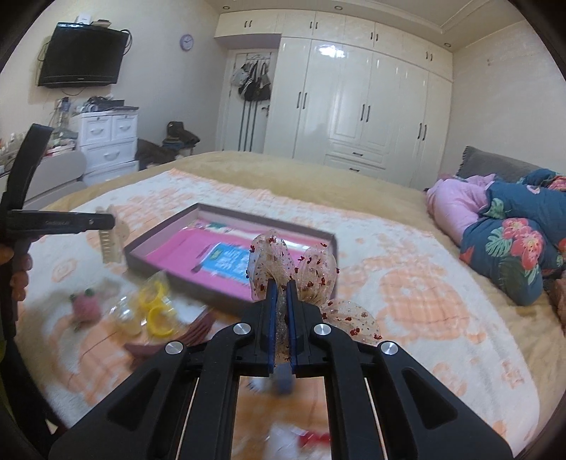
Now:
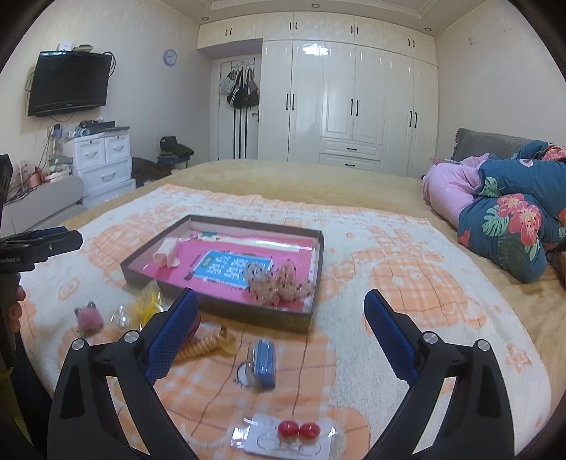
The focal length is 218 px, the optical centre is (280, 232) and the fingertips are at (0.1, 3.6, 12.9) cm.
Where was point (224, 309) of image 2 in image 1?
[236, 307]
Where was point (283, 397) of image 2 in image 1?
[300, 404]
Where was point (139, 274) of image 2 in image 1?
[142, 262]
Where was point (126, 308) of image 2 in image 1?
[129, 299]
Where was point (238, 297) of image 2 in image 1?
[250, 296]
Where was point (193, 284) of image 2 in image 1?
[201, 278]
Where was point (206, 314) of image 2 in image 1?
[216, 312]
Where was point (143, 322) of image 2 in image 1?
[148, 316]
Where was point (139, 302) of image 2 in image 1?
[143, 293]
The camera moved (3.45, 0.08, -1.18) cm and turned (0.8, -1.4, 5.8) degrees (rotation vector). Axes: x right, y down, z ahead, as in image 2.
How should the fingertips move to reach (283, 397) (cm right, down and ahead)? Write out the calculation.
In image 1: (300, 404)
Lens distortion: too large to triangulate
Estimated depth ~ 16.0 cm
Right of the camera ~ 0.2 cm
Down from the camera ~ 15.3 cm
From the fingertips = (right, down, depth) - fingertips = (0.2, 15.3, 16.0) - (0.1, 3.6, 12.9) = (0.1, 11.7, 3.1) cm
Between the fingers? no
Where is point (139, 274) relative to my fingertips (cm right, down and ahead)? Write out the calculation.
In image 1: (142, 262)
Lens distortion: too large to triangulate
Estimated depth ~ 26.4 cm
Right of the camera ~ -20.6 cm
Down from the camera ~ 6.1 cm
From the fingertips = (right, down, depth) - fingertips = (-20.6, 6.1, 26.4) - (0.1, 3.6, 12.9) = (-20.7, 2.5, 13.5) cm
Between the fingers? no
